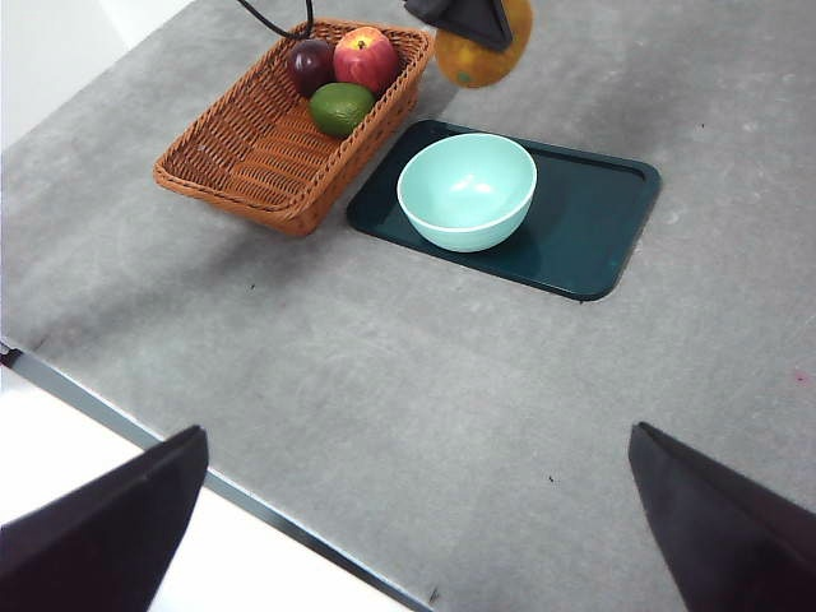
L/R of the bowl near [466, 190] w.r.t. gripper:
right
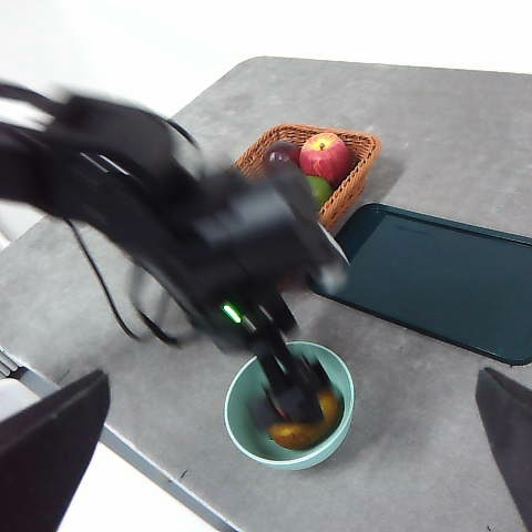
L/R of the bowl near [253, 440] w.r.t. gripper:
left
